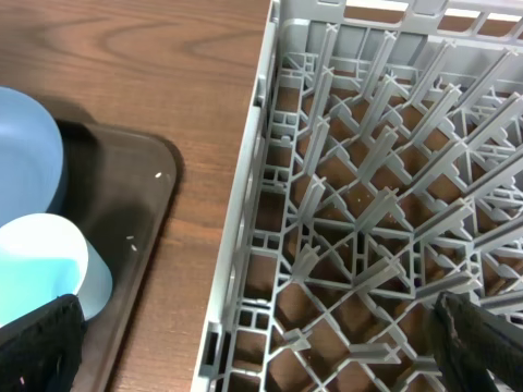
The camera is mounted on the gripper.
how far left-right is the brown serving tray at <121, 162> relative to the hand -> 0.13 m left
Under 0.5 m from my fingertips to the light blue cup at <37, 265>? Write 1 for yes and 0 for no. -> 1
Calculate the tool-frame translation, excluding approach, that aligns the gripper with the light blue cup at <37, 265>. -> 0.16 m left; 0.09 m down
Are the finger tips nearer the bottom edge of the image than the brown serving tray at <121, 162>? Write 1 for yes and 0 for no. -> 1
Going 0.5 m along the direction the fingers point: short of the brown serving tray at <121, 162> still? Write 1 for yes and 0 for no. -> 0
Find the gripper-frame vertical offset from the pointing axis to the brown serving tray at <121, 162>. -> 0.05 m down
